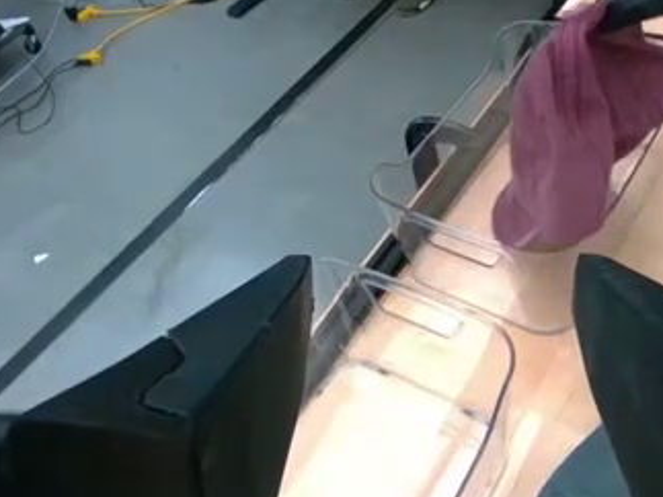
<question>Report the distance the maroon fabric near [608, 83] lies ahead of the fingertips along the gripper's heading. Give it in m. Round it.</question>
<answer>0.35 m</answer>
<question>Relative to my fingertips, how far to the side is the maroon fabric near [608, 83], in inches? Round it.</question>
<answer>5 in right</answer>
